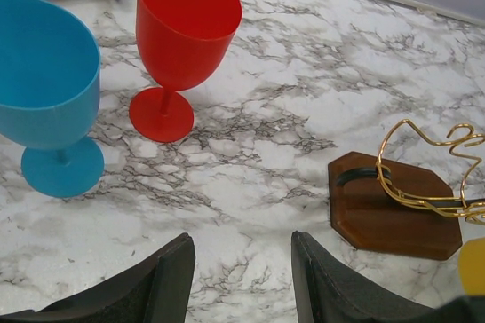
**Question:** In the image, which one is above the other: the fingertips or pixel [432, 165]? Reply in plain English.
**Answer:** Pixel [432, 165] appears above the fingertips in the image.

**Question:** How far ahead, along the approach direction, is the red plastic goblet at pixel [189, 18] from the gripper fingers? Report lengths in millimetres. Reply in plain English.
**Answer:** Something like 245 millimetres.

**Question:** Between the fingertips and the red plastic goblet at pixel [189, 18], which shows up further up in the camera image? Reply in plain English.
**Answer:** In the camera image, the red plastic goblet at pixel [189, 18] appears further up.

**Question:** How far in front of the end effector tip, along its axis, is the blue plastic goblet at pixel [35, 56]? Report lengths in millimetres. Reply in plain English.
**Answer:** About 158 millimetres.

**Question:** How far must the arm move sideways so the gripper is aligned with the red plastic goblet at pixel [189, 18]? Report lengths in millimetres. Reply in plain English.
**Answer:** Maybe 54 millimetres to the left.

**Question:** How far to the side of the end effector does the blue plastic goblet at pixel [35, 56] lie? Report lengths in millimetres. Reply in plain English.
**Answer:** 154 millimetres to the left.

